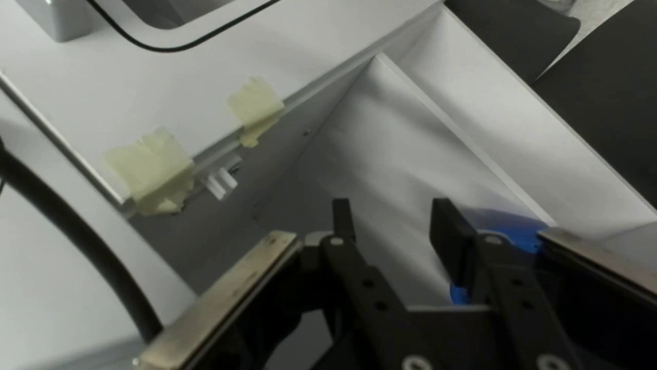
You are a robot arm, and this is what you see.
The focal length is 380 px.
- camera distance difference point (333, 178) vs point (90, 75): 7 inches.
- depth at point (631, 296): 4 inches.
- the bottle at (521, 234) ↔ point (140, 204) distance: 8 inches.
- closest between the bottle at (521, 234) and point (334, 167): The bottle at (521, 234).
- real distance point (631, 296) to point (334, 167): 9 inches.
